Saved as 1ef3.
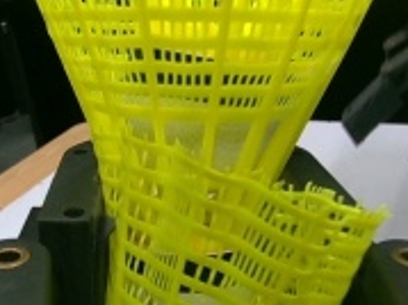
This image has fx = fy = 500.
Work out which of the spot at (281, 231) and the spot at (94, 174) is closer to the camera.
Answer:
spot at (281, 231)
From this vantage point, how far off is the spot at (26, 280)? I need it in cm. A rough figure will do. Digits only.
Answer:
7
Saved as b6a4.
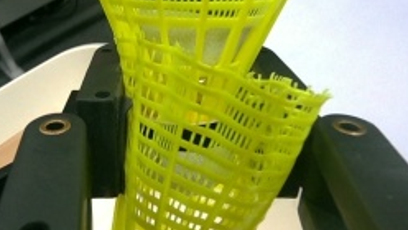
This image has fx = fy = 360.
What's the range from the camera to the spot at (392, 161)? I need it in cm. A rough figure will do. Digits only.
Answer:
7
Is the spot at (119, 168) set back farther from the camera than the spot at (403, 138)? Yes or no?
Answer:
no
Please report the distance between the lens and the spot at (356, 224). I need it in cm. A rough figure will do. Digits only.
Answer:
7
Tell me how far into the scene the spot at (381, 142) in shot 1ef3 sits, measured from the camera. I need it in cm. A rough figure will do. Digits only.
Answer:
52
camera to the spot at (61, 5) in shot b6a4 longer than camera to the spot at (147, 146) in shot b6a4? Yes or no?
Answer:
yes
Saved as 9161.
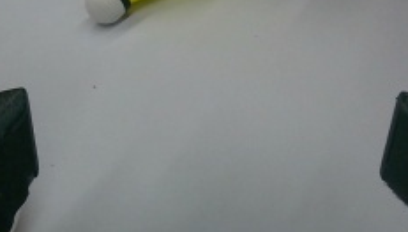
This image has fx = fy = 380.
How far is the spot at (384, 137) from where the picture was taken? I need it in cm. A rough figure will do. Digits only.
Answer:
17
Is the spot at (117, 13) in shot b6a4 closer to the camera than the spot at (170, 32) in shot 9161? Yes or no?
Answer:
yes
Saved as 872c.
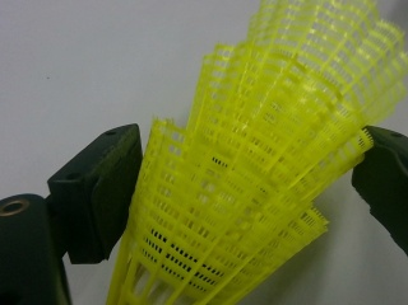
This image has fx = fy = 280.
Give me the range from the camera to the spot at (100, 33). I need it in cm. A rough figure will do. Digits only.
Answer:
17
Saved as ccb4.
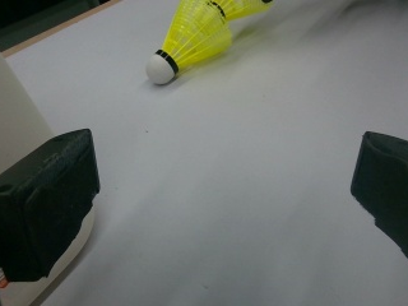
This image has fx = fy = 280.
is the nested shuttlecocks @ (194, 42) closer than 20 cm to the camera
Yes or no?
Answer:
no
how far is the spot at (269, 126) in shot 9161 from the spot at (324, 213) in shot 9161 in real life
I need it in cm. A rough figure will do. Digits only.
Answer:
5
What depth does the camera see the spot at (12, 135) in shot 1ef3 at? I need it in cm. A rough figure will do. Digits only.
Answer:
239
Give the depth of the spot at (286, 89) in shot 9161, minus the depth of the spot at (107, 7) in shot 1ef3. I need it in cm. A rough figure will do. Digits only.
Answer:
13
